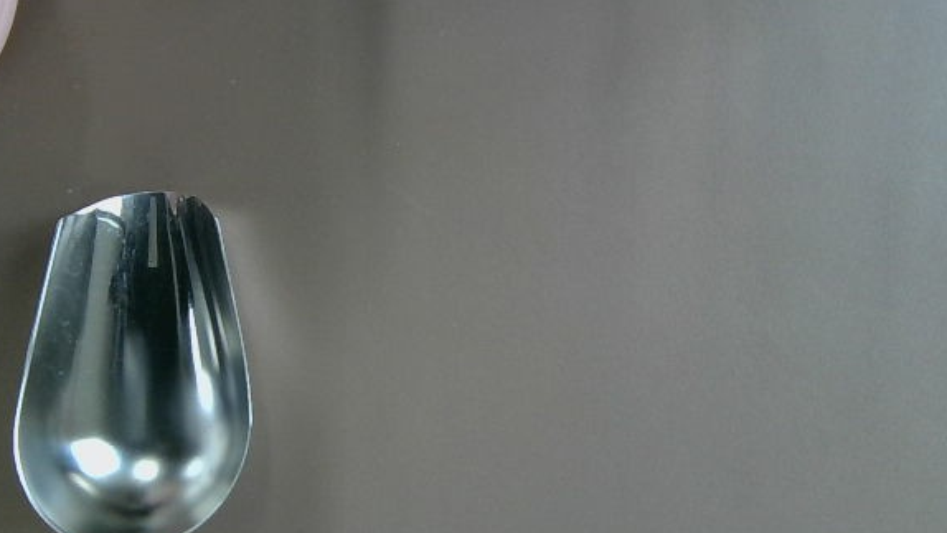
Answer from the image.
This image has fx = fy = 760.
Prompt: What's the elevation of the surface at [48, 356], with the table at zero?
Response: 2.9 cm

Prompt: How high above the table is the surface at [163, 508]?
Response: 3.0 cm

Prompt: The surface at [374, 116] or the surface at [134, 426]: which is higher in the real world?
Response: The surface at [134, 426]

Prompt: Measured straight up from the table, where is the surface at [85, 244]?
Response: 1.9 cm

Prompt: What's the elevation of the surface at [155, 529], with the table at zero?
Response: 3.8 cm

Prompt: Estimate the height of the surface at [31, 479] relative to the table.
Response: 4.0 cm

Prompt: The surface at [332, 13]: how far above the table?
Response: 0.0 cm

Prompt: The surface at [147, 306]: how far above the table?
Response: 1.9 cm

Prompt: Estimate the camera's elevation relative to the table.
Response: 34.6 cm

